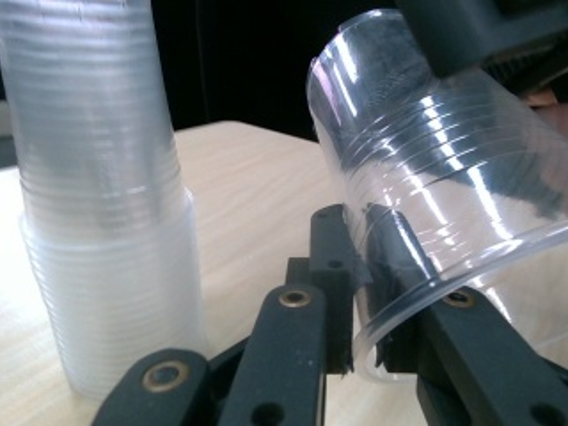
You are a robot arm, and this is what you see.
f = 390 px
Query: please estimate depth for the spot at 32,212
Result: 15.4 centimeters
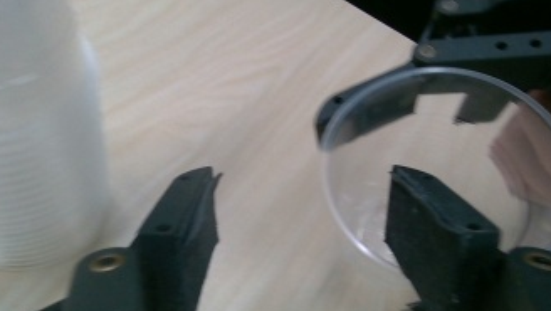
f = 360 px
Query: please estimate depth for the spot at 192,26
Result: 32.9 centimeters
